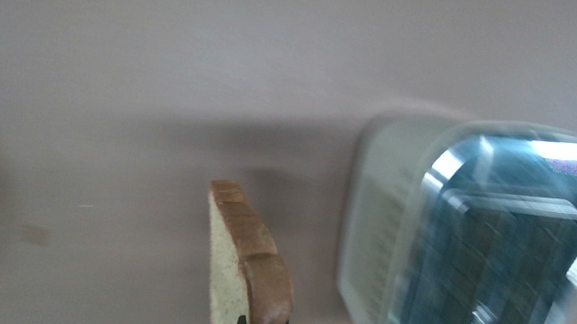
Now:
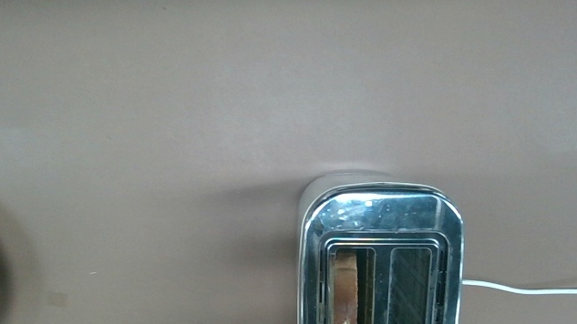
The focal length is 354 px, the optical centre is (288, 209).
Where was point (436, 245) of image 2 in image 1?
out of view
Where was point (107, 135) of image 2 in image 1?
[118, 20]
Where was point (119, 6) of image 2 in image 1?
out of view
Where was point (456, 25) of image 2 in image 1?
out of view
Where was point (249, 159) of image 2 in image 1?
[306, 82]
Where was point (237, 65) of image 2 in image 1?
out of view
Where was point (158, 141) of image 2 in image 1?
[190, 40]
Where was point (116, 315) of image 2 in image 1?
[114, 259]
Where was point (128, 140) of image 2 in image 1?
[149, 33]
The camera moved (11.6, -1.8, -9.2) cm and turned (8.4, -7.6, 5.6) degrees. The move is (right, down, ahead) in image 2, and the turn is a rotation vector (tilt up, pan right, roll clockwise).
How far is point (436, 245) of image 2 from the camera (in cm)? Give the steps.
Match in image 1: out of view, so can't triangulate
Depth ≈ 32.3 cm
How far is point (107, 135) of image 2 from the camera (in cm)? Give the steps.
Match in image 1: (118, 20)
Lens distortion: small
With the camera's turn undone = (118, 20) rotated by (-8.4, 7.6, -5.6) degrees = (168, 103)
Parallax in x = 168 - 107 = 61 px
Pixels from centre = 168 - 288 = -120 px
Depth = (focal length × move right - pixels from centre × move ahead) / parallax = (354 × 11.6 - (-120) × (-9.2)) / 61 = (4106.4 - 1104) / 61 = 3002.4 / 61 = 49.2 cm
